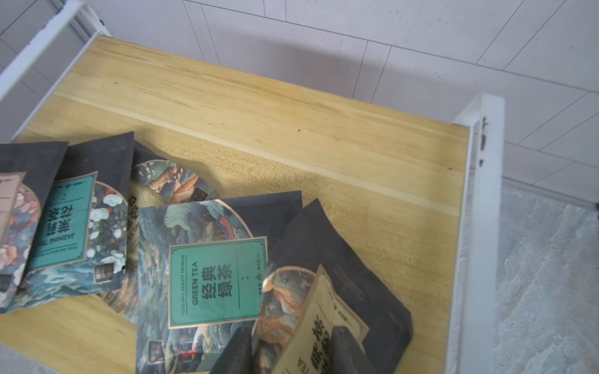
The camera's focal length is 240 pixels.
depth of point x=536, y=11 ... 12 in
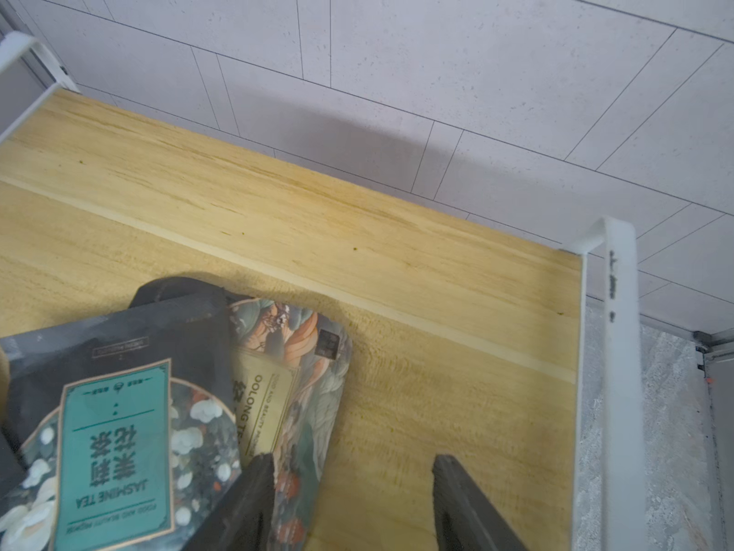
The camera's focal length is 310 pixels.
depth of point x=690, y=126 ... 12 in
